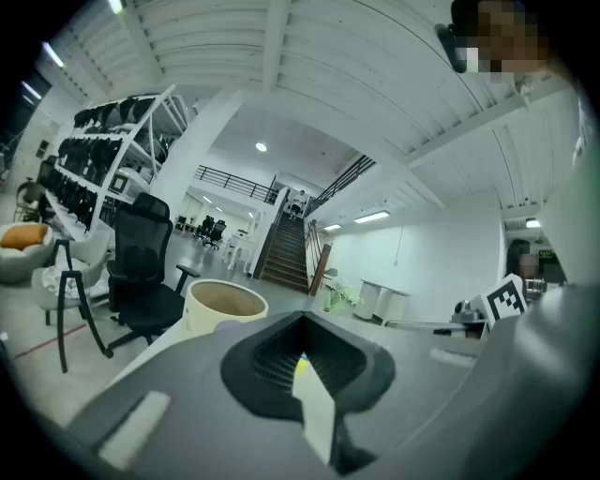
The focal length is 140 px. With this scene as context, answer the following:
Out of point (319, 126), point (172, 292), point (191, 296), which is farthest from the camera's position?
point (319, 126)

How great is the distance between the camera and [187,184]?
3.681 ft

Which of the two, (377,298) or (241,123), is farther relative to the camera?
(241,123)

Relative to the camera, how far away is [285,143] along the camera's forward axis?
17.027 feet

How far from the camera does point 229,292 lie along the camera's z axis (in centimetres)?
34.6

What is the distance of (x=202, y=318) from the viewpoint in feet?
0.614

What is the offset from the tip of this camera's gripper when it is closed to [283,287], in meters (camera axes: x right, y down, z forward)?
(-0.392, 0.922, 2.860)

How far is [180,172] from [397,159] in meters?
2.498

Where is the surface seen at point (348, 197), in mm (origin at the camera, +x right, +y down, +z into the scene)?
(1078, -1039, 3082)

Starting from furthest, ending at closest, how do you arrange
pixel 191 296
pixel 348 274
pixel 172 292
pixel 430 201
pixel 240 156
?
1. pixel 240 156
2. pixel 348 274
3. pixel 430 201
4. pixel 172 292
5. pixel 191 296

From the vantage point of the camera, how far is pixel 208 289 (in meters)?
0.307

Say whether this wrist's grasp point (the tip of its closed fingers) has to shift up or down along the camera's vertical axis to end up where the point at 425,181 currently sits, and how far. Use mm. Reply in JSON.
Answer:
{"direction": "up", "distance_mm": 983}

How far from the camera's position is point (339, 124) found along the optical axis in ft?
4.443

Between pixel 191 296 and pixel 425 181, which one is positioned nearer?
pixel 191 296

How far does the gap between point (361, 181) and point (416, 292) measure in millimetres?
2351

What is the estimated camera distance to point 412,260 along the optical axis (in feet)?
7.427

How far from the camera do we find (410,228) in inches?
98.14

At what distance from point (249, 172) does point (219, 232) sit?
323.6cm

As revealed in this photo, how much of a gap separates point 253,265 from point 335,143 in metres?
5.130

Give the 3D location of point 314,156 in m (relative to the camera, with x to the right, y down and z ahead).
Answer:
(0.572, -3.753, 5.569)

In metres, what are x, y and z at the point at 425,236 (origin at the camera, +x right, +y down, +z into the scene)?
(2.289, -0.106, 2.129)

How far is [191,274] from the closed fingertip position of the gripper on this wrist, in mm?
1147

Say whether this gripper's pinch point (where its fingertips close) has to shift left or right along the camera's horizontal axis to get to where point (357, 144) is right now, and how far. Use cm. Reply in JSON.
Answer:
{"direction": "right", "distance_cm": 70.6}

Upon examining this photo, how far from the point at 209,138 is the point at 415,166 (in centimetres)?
255.2

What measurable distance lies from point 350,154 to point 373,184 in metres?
3.587

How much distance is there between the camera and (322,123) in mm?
1367

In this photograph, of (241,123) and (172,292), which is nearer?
(172,292)
